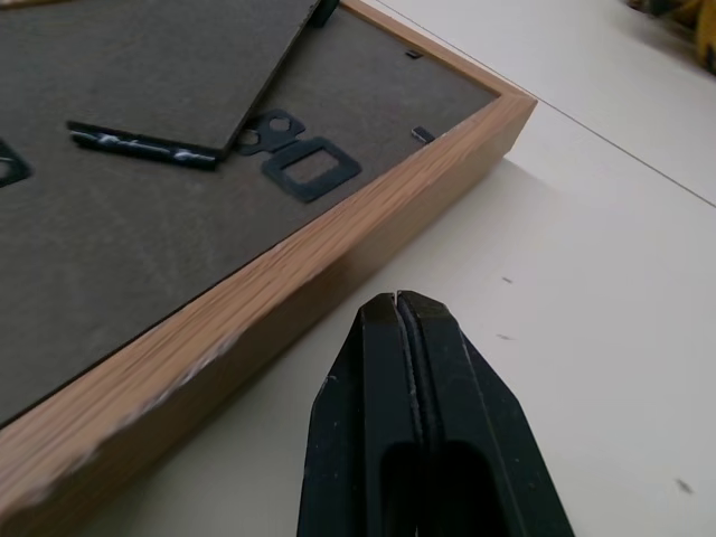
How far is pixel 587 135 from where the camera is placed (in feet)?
0.64

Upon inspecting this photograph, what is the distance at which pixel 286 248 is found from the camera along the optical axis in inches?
3.77

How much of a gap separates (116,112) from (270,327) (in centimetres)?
7.8

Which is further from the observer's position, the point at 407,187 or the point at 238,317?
the point at 407,187

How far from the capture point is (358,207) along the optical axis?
108mm

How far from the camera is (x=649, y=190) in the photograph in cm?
17.7

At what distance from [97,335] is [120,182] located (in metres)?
0.04

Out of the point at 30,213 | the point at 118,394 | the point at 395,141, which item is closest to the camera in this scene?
the point at 118,394

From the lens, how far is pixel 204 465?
0.09m

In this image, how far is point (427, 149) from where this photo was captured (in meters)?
0.13

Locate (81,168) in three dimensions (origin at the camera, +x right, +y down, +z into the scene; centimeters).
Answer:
(-6.6, -2.4, 10.7)

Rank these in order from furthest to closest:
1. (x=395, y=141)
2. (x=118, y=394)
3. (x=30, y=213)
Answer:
1. (x=395, y=141)
2. (x=30, y=213)
3. (x=118, y=394)

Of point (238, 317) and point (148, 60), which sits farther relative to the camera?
point (148, 60)

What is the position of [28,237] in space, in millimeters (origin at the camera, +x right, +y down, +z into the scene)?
(-69, -6, 92)

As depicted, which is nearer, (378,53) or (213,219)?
(213,219)

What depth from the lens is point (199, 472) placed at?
85 millimetres

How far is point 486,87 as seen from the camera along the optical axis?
0.518ft

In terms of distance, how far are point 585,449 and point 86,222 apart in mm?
125

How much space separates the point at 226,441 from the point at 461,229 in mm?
95

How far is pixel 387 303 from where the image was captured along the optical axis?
9.0cm

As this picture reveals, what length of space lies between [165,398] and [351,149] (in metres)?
0.09

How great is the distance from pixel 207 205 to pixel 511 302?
87mm

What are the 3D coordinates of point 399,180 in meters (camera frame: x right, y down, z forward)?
(0.013, -0.023, 0.117)
